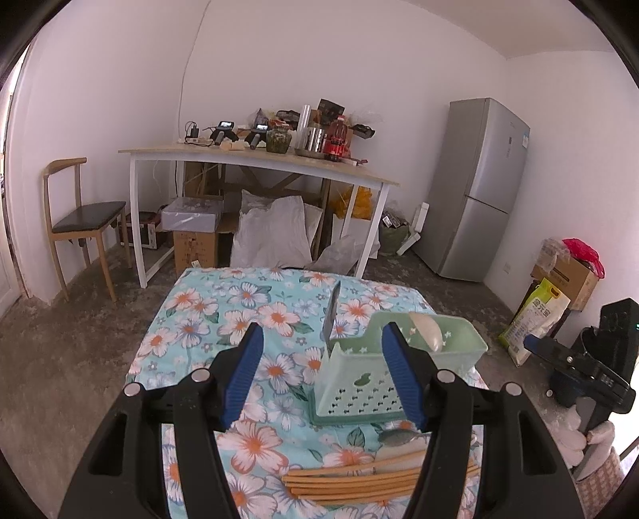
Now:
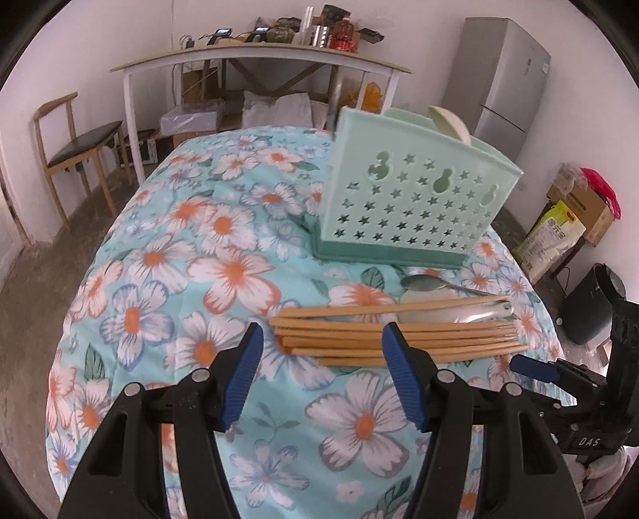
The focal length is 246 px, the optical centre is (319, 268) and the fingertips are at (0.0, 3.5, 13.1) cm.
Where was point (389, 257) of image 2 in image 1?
[370, 419]
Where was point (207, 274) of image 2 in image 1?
[232, 445]
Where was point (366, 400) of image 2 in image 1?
out of view
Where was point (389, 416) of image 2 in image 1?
out of view
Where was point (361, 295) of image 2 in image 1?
[346, 458]
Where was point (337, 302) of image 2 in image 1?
[329, 464]
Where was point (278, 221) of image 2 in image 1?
[281, 395]
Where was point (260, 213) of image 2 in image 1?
[266, 389]
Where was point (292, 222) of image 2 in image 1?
[292, 394]
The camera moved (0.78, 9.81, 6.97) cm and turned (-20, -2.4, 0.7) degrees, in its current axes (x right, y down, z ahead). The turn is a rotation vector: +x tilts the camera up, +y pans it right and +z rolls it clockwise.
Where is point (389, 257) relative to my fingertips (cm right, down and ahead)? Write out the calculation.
Match in image 1: (370, 419)
Lens distortion: too large to triangulate
Depth by eye ≈ 23.2 cm
Right of the camera = (x − centre x) × depth / focal length = (389 − 319) × 23.2 / 246 = 6.6 cm
Down from the camera = (y − centre y) × depth / focal length = (257 − 268) × 23.2 / 246 = -1.0 cm
From the fingertips = (right, down, depth) − fingertips = (6.6, -1.0, 23.2) − (0.0, 3.5, 13.1) = (6.6, -4.5, 10.1) cm
Would closing now pinch that exact spot? no
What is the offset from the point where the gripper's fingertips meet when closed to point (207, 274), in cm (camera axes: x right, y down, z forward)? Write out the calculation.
Match in image 1: (232, 445)
Lens distortion: too large to triangulate
Depth by eye ≈ 17.2 cm
Right of the camera ≈ -8.5 cm
Down from the camera ≈ 0.4 cm
From the fingertips = (right, down, depth) − fingertips = (-8.5, 0.4, 17.2) − (0.0, 3.5, 13.1) = (-8.5, -3.1, 4.1) cm
Would closing now pinch that exact spot? no
